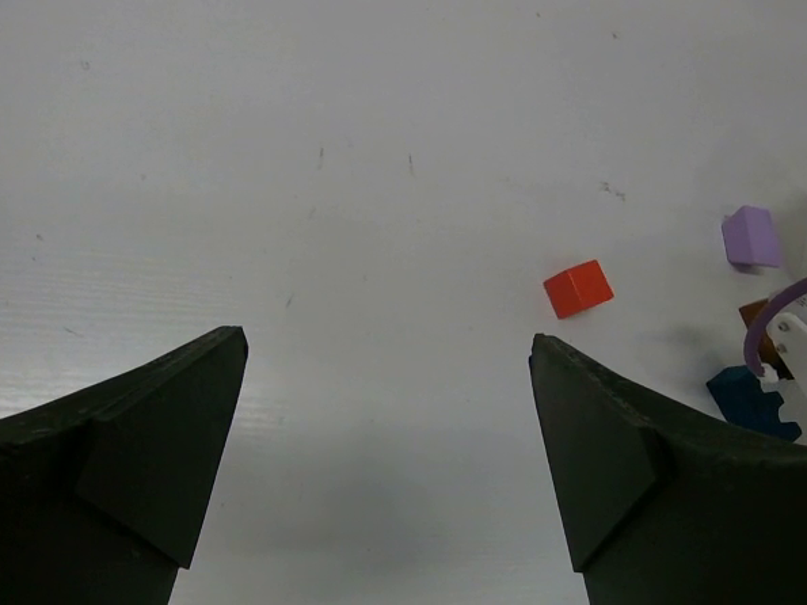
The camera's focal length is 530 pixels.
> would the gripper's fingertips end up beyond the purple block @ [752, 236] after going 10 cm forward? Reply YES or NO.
NO.
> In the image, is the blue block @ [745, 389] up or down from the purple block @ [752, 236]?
down
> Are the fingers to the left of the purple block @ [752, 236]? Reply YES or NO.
YES.
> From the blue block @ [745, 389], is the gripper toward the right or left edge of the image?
left
